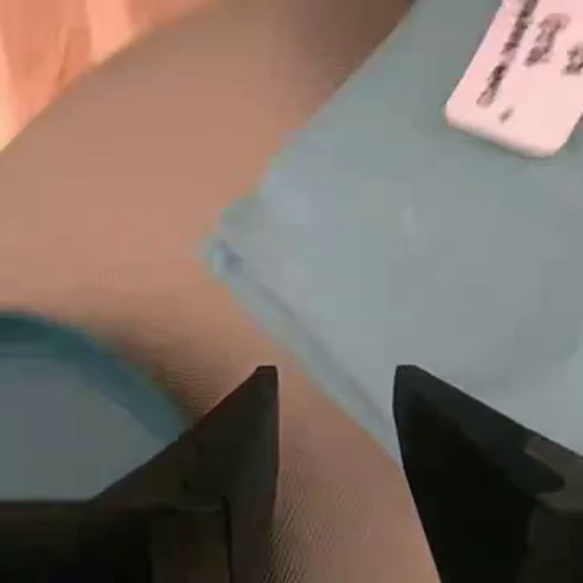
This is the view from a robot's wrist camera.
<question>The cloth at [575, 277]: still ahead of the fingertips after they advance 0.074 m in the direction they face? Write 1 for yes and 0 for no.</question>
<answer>0</answer>
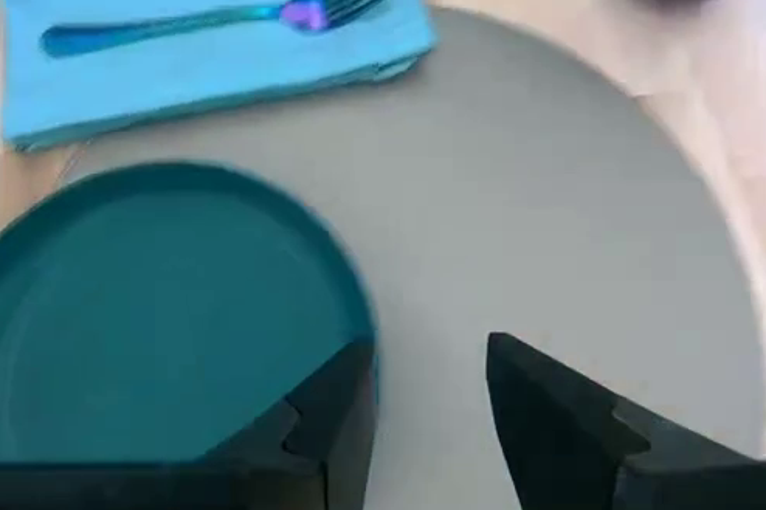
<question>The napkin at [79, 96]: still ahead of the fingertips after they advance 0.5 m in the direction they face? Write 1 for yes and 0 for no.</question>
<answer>0</answer>
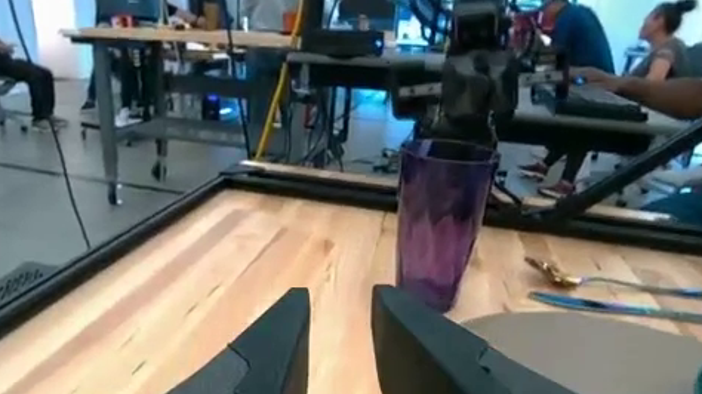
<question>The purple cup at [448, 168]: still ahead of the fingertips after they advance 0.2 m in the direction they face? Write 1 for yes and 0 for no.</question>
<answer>1</answer>
